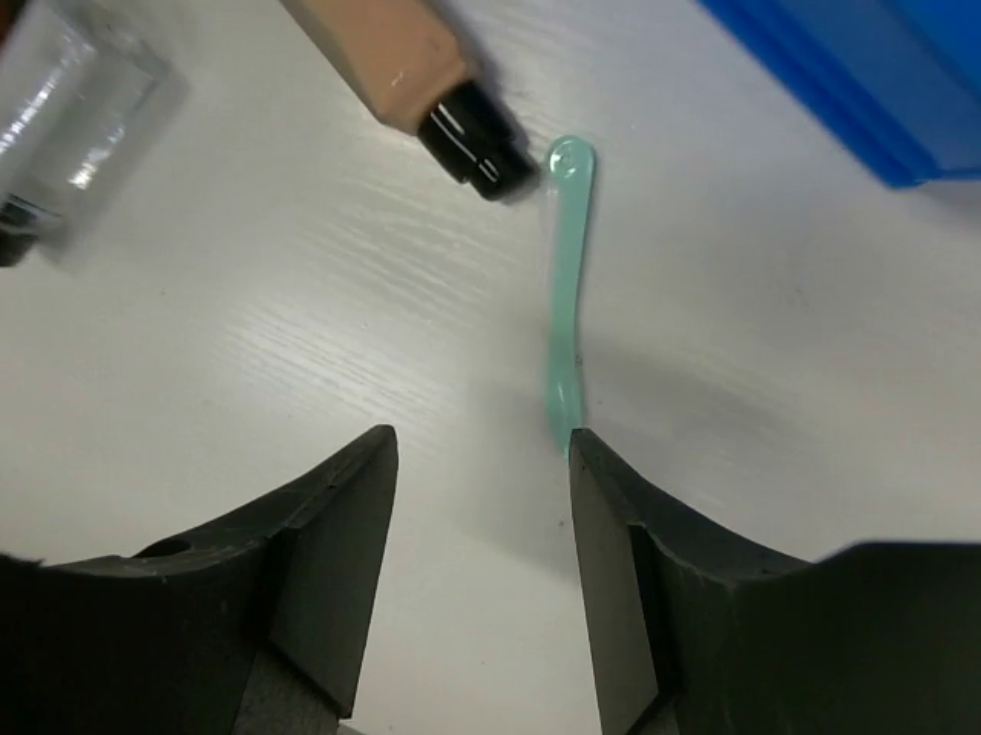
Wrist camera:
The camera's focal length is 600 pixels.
Question: In image terms, is the pale green spatula @ [564, 291] left of the end effector? Answer yes or no.
Answer: No.

Question: distance camera the pale green spatula @ [564, 291]
Use inches. Tell me briefly.
Answer: The camera is 7.7 inches from the pale green spatula @ [564, 291].

